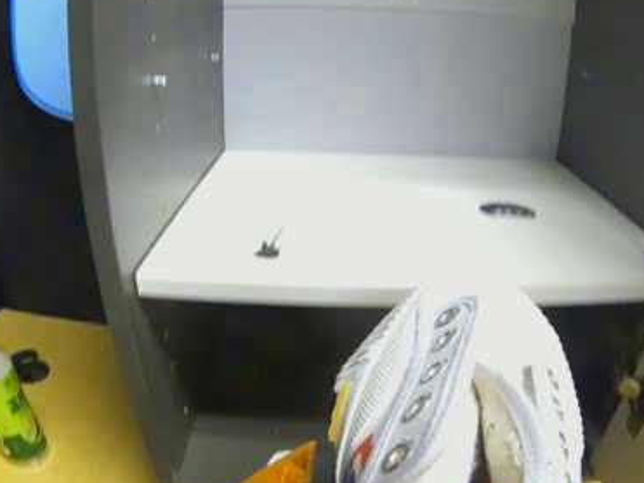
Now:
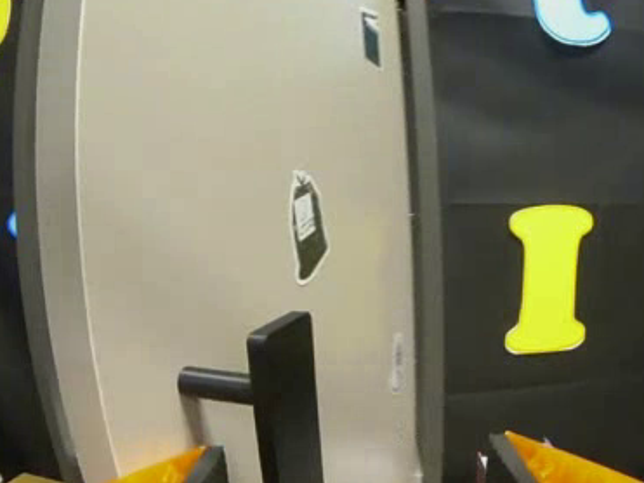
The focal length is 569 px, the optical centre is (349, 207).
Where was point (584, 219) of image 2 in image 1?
out of view
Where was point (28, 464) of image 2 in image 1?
[6, 294]
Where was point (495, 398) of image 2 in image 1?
hidden
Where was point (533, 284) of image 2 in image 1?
out of view
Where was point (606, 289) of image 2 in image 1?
out of view
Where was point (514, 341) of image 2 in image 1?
hidden
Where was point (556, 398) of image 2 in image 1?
out of view
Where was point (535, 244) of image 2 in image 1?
out of view
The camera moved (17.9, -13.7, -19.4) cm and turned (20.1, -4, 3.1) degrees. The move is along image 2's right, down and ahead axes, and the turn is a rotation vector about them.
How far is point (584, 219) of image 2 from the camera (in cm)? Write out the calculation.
In image 1: out of view, so can't triangulate
Estimated depth ≈ 95.6 cm
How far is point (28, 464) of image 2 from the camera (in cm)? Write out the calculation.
In image 1: (6, 294)
Lens distortion: too large to triangulate
Estimated depth ≈ 85.3 cm
